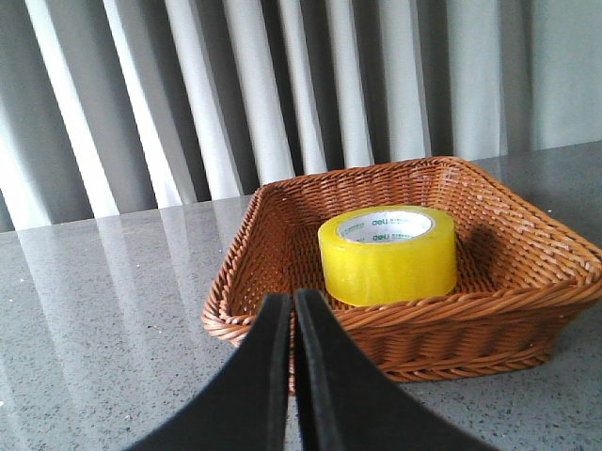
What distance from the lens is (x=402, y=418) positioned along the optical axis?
0.210 ft

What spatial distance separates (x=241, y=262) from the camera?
0.359 meters

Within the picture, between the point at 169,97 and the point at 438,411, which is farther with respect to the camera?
the point at 169,97

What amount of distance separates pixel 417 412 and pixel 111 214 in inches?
31.47

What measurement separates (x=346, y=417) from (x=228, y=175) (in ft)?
2.377

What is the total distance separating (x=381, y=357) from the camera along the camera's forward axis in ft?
0.900

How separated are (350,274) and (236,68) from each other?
50.0 cm

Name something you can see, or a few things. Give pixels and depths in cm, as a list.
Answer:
- tape (388,255): 33.3 cm

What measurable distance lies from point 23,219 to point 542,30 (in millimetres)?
892

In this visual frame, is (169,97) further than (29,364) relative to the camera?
Yes

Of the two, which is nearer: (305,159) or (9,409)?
(9,409)

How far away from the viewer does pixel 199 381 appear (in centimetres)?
32.8

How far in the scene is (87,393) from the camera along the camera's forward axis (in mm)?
335

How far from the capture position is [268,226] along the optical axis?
485 millimetres

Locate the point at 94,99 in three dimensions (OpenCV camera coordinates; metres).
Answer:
(-0.325, -0.166, 0.730)

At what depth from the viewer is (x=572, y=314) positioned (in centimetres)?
25.7

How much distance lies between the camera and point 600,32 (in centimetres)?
69.0

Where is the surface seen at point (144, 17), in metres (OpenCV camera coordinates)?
(-0.236, -0.282, 0.698)
